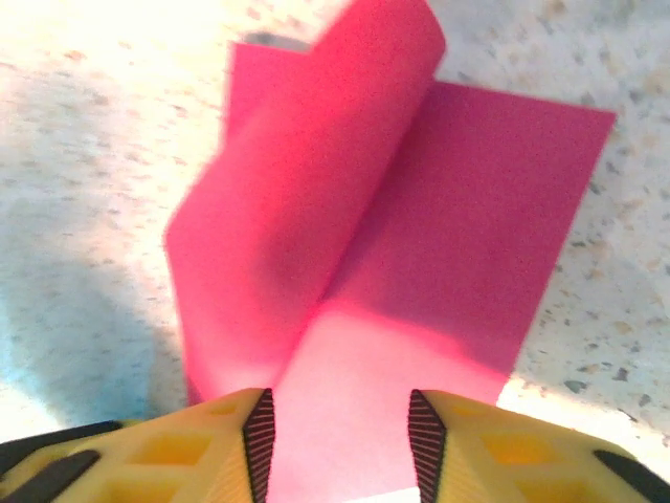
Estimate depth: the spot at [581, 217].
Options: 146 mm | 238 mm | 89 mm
89 mm
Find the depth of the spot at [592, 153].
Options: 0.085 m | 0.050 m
0.085 m
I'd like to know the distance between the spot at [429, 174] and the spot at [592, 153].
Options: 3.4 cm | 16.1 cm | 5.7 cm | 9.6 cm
3.4 cm
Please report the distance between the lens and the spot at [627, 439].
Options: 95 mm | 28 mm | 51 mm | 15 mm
95 mm
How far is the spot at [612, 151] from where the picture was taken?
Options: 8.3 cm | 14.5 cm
8.3 cm
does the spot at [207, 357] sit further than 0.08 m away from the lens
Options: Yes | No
Yes
